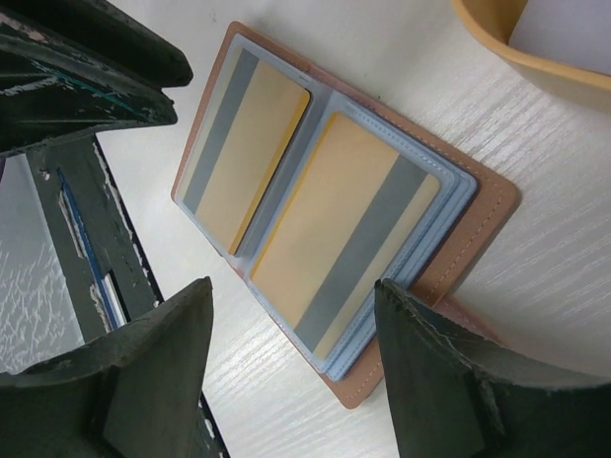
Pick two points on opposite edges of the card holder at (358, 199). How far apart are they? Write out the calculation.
True span ≈ 9.8 cm
Edges: (245, 281), (381, 105)
Apparent span = √((381 − 245)² + (281 − 105)²) = 222 px
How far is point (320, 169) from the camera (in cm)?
17.0
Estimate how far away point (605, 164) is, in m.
0.116
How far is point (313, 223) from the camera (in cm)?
17.3
